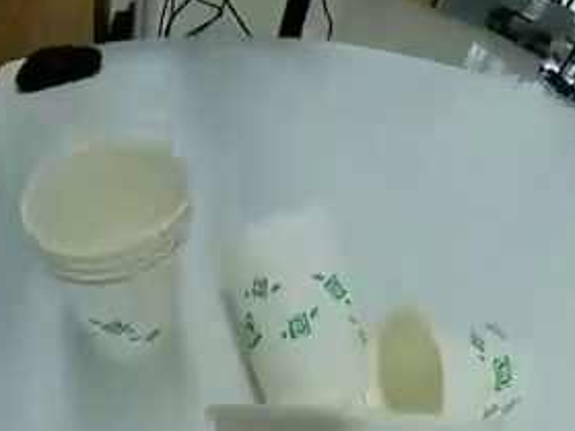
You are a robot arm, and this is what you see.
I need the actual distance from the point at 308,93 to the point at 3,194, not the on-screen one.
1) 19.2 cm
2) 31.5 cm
2) 31.5 cm
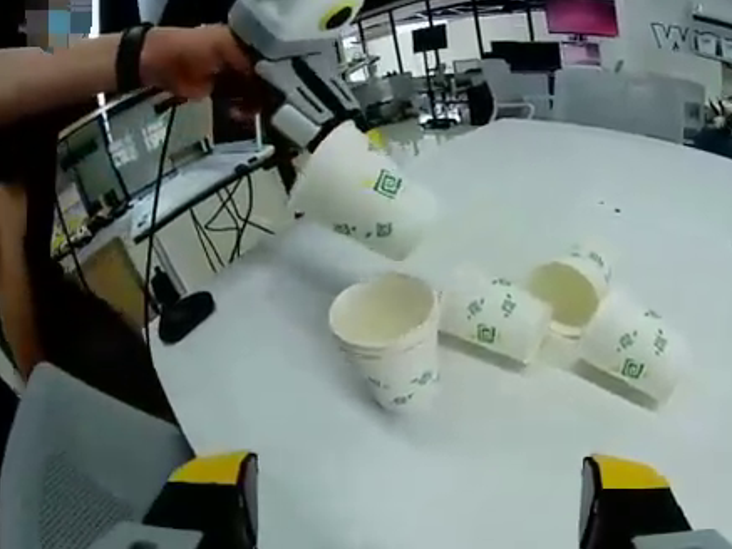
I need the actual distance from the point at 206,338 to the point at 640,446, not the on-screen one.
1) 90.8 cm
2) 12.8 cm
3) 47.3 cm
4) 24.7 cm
3) 47.3 cm
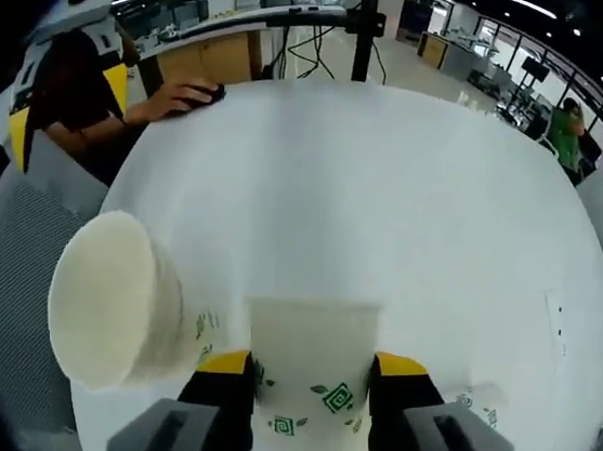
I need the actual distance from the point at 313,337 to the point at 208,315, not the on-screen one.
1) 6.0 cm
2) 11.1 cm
2) 11.1 cm
